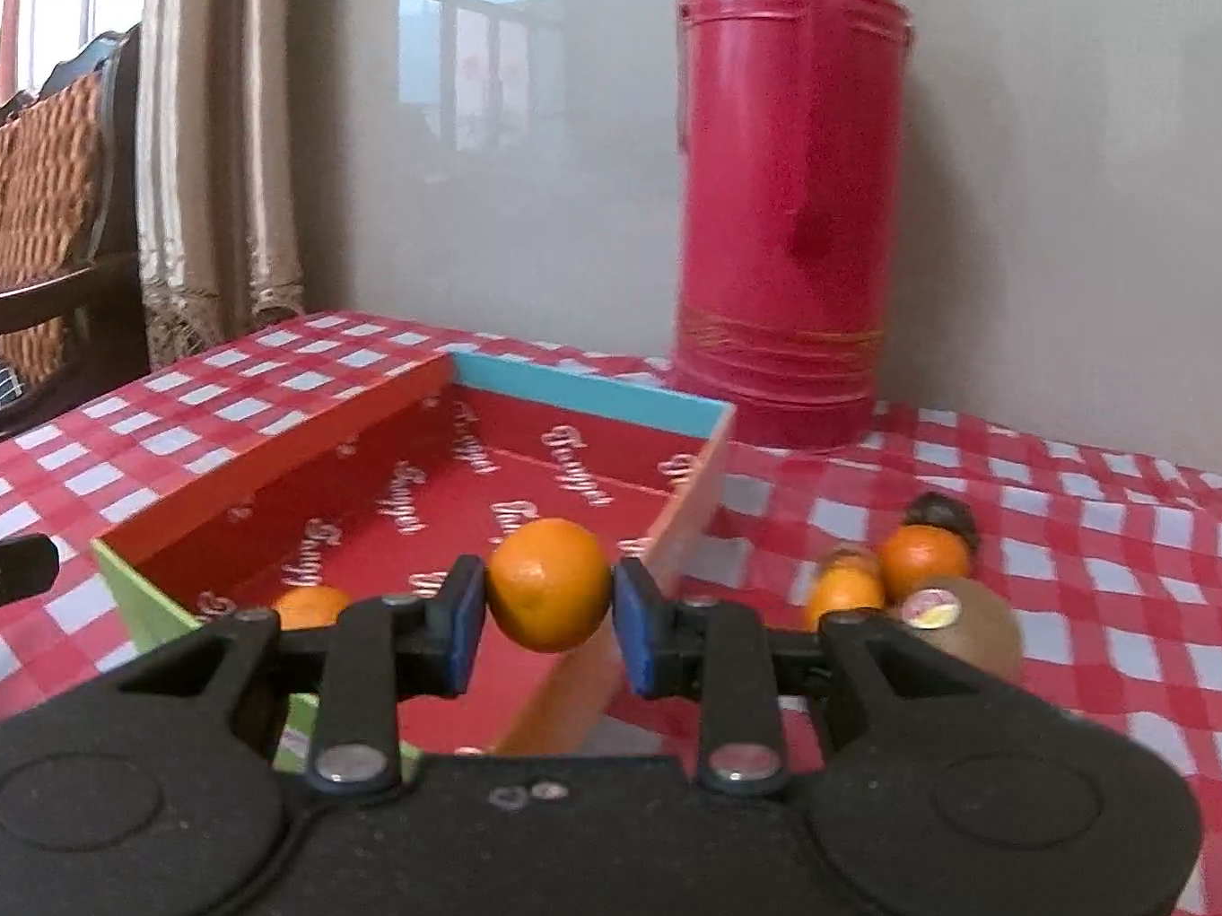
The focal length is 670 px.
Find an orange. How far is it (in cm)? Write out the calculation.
Location: (550, 580)
Edge pixels: (548, 519), (548, 651)
Span in the image = 651 - 519 = 132 px
Physical span ≈ 2.6 cm
Depth = focal length × physical span / span in the image = 670 × 2.6 / 132 = 13.2 cm
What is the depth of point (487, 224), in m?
0.63
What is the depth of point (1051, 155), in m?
0.37
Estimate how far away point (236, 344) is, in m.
0.58
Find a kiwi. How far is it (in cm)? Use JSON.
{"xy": [944, 511], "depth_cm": 26.9}
